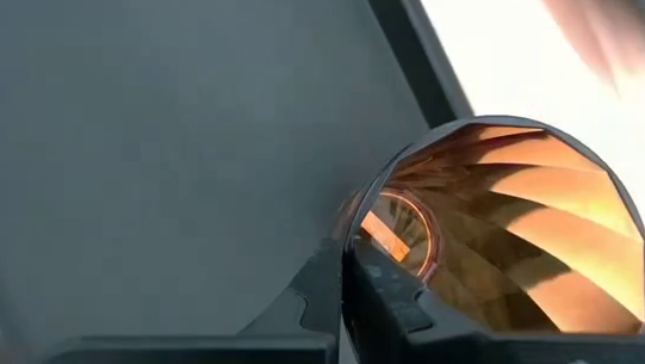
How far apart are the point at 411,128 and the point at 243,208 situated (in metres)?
0.119

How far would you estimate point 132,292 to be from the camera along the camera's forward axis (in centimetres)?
25.2

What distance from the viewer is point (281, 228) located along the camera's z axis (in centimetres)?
24.8

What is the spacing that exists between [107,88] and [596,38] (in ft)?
1.028

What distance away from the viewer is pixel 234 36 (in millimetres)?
244

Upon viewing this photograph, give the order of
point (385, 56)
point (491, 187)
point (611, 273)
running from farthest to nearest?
point (385, 56)
point (491, 187)
point (611, 273)

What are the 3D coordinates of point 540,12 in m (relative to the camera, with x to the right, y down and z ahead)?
(0.137, -0.107, 0.247)

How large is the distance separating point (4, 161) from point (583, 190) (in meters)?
0.323

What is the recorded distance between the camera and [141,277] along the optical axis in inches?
9.89

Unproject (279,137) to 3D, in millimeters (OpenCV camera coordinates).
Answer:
(-28, -28, 247)

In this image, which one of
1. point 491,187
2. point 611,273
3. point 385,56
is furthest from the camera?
point 385,56

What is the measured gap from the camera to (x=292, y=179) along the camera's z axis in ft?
0.814

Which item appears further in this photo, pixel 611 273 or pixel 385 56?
pixel 385 56

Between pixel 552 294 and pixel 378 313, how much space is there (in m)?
0.098

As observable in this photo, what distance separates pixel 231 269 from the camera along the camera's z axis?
9.82 inches

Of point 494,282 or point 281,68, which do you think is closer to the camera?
point 494,282

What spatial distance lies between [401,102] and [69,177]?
0.728 feet

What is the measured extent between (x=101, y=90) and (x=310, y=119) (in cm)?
13.7

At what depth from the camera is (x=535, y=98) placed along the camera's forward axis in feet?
0.821

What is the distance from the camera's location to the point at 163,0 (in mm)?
243

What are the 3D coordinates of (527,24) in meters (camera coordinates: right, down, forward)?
(0.129, -0.099, 0.247)

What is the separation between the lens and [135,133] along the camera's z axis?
248 mm
